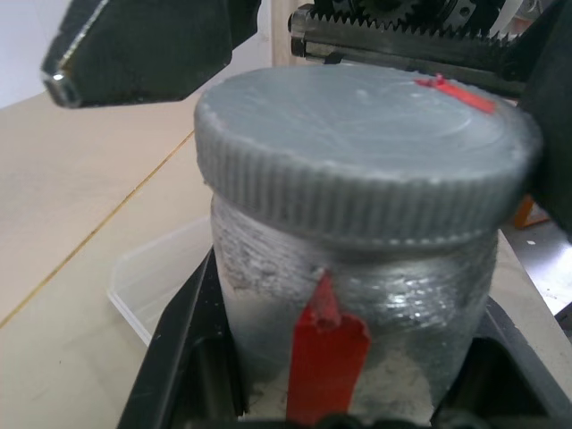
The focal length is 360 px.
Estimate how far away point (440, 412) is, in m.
0.06
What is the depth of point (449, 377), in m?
0.06
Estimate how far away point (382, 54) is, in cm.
10.1
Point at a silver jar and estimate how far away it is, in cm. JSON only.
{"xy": [354, 172], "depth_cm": 4.8}
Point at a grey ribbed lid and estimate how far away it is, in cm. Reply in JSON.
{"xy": [310, 170], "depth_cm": 4.9}
